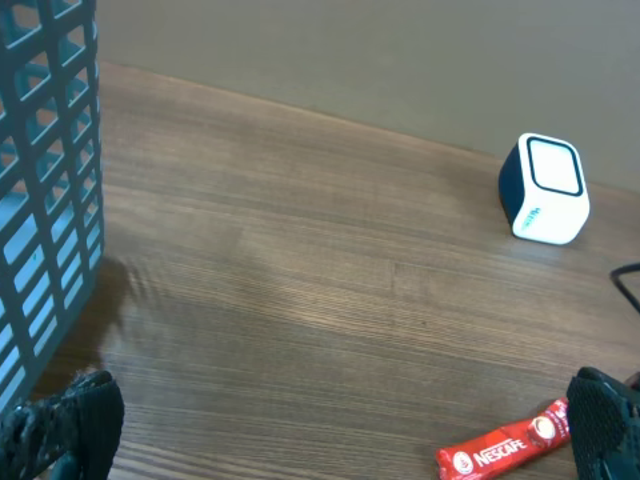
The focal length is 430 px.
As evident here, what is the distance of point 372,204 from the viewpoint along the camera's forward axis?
52.3 centimetres

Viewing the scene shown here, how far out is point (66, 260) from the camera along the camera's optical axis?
0.279 metres

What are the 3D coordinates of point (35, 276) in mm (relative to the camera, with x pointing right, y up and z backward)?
(-154, -20, -244)

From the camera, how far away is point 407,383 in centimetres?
36.1

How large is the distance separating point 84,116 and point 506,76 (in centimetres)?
53.3

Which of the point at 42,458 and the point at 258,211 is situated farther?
the point at 258,211

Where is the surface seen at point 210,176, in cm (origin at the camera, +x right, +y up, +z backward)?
(-12.4, 7.2, -50.1)

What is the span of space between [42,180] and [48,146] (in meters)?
0.018

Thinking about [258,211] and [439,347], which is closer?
[439,347]

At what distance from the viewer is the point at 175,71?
64.2 cm

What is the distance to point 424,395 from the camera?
35.6cm

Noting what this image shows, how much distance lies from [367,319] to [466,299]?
0.116m

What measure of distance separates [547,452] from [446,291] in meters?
0.169

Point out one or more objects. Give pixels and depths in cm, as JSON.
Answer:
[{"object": "red Nescafe sachet", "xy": [504, 447], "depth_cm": 32.3}]

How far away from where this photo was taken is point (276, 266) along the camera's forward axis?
1.396 ft

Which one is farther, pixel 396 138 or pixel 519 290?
pixel 396 138

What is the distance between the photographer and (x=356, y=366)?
1.193 feet

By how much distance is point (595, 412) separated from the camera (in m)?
0.081
